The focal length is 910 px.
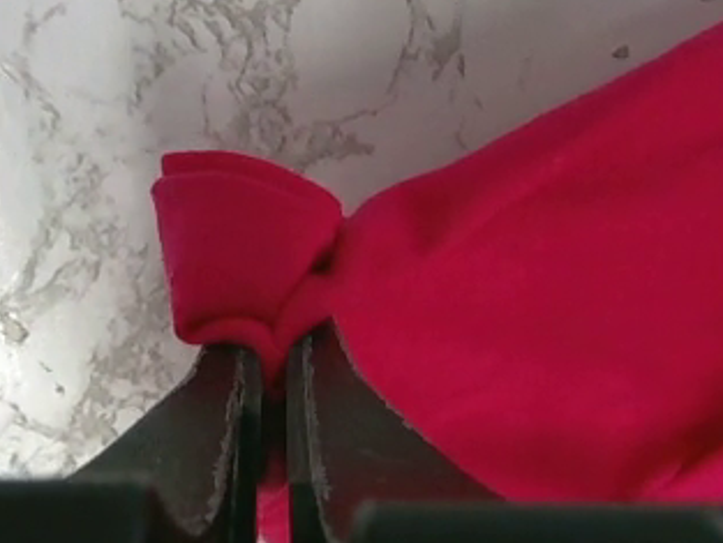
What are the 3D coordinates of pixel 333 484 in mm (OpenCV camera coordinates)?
(-2, 18, 77)

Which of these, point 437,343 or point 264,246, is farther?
point 437,343

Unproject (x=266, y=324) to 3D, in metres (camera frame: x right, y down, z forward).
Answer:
(-0.014, 0.007, 0.129)

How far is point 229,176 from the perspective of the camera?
0.462ft

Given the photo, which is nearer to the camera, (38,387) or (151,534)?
(151,534)

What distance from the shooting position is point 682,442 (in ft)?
0.702

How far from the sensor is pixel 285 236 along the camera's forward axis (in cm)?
14.0

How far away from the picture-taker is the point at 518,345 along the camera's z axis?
0.192m

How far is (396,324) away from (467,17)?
65mm

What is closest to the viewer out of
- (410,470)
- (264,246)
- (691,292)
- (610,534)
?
(610,534)

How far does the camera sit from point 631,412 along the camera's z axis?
0.679 ft

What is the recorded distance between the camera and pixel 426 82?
0.190 meters

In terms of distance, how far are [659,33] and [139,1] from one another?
0.365 ft

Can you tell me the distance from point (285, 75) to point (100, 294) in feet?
0.197

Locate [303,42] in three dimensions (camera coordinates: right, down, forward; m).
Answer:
(-0.012, -0.046, 0.181)

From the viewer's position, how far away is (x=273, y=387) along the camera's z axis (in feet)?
0.368

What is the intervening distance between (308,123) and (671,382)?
99 millimetres

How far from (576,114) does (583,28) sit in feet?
0.097

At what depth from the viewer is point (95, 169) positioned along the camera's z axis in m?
0.179

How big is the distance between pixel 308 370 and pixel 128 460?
0.102 ft

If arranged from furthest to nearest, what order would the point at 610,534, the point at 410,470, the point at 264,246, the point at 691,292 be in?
1. the point at 691,292
2. the point at 264,246
3. the point at 410,470
4. the point at 610,534

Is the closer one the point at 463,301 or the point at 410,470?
the point at 410,470

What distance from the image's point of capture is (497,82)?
0.194 meters
